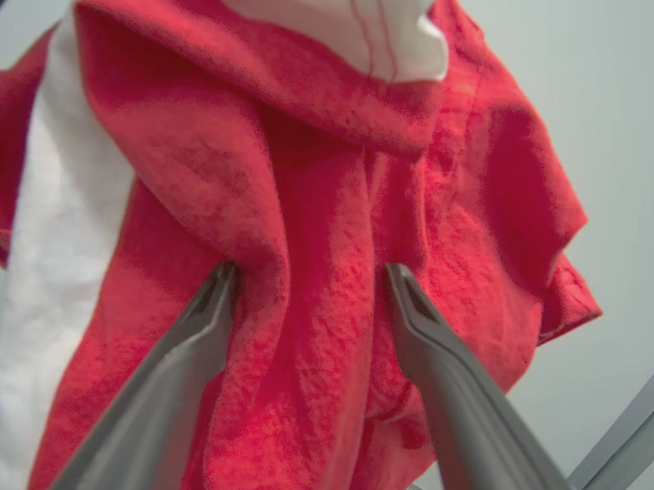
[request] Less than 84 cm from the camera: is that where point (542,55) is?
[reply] yep
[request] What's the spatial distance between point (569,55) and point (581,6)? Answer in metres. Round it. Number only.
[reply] 0.06
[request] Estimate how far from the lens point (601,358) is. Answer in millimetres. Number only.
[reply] 558
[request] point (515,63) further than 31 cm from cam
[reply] yep
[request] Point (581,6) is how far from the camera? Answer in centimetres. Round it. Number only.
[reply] 45
